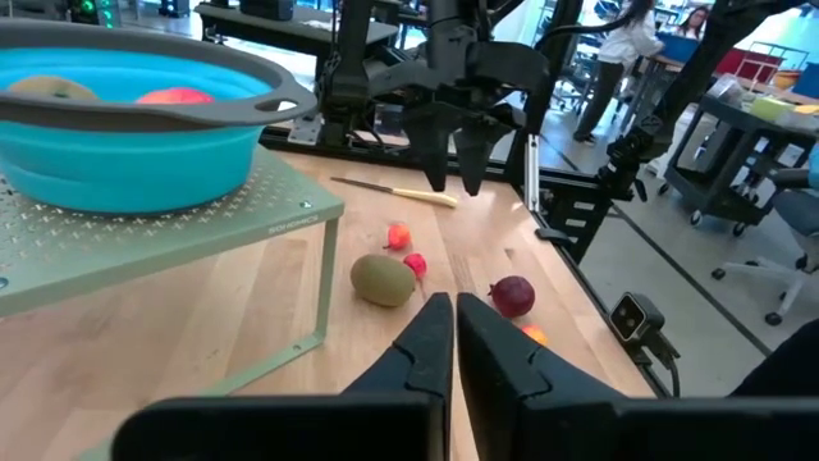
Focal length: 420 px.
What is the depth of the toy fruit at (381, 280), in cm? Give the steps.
Physical size ≈ 6.8 cm
Edge pixels: (352, 269), (411, 292)
Apparent size = √((411 − 352)² + (292 − 269)²) = 63 px
Depth = focal length × physical size / apparent size = 420 × 6.8 / 63 = 45.3 cm
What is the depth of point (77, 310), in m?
0.370
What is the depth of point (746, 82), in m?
3.464
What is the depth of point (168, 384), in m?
0.327
